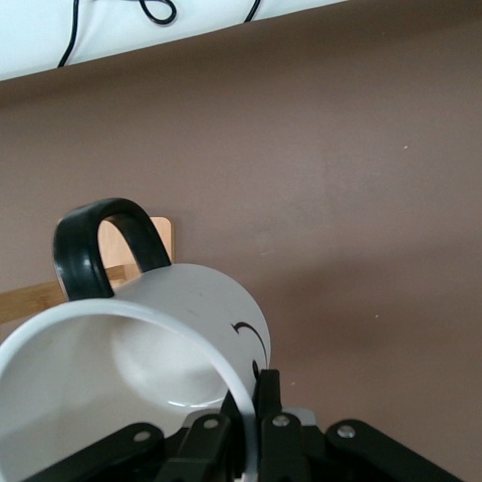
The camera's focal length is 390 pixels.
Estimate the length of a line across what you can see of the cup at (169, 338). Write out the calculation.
Actual span ≈ 10.0 cm
Edges: (5, 340), (268, 338)
Apparent span = sqrt((268 - 5)^2 + (340 - 338)^2) = 263 px
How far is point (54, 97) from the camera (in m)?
0.53
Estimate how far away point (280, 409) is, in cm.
12.9
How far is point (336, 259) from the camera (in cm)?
51.0
